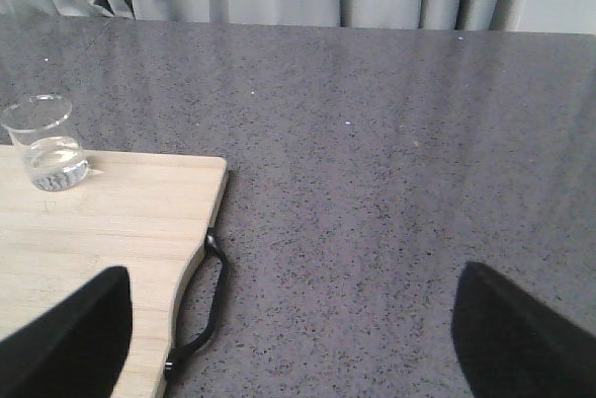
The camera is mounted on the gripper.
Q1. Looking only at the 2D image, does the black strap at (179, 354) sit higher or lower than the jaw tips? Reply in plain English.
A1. The black strap at (179, 354) is lower in the 2D image.

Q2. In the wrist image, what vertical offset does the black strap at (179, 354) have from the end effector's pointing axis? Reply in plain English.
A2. I'd say 13.4 cm down.

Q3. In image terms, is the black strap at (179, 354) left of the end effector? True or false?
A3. true

